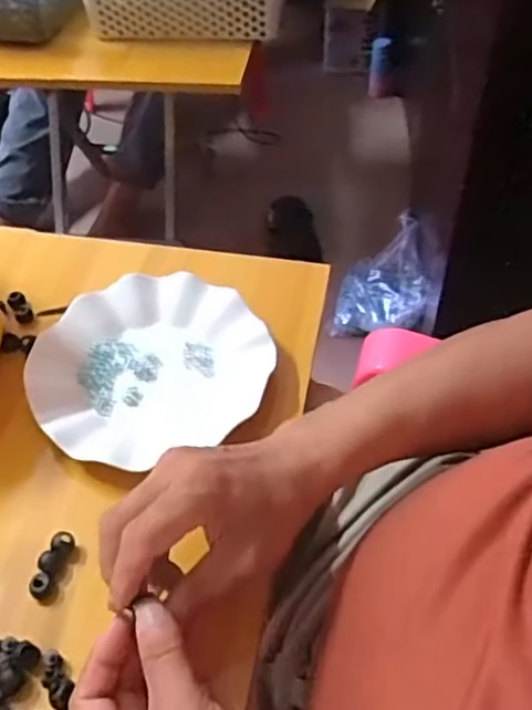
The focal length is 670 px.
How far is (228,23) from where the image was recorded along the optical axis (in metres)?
0.905

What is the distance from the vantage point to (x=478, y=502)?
37.5cm

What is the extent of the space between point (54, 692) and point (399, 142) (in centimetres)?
153.0

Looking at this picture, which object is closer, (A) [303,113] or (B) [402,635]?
(B) [402,635]

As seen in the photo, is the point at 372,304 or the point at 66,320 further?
the point at 372,304

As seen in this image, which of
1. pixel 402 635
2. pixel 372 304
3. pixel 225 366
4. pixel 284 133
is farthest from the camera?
pixel 284 133

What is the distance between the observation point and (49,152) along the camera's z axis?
1.309m

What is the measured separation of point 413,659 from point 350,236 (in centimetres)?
117.7

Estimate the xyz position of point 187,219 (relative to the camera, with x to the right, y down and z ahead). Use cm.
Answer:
(-19.6, -34.0, 165.0)

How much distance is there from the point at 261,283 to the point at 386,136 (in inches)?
46.06

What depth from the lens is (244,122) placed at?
1.698m

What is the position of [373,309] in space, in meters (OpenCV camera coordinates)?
(0.183, -0.081, 1.159)

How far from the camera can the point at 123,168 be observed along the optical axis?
1.354 metres

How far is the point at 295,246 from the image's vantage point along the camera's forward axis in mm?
1430

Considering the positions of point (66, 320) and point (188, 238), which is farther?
point (188, 238)

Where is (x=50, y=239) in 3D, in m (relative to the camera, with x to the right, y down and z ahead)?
(-0.217, -0.117, 0.662)

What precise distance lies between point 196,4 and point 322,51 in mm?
998

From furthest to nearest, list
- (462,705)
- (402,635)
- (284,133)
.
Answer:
(284,133), (402,635), (462,705)

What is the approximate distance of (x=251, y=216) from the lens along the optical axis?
166.4 centimetres

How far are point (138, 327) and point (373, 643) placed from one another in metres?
0.315

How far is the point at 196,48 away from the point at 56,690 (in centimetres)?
81.4

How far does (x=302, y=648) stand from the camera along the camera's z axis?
44.9cm

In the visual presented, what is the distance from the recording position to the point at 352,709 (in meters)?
0.344
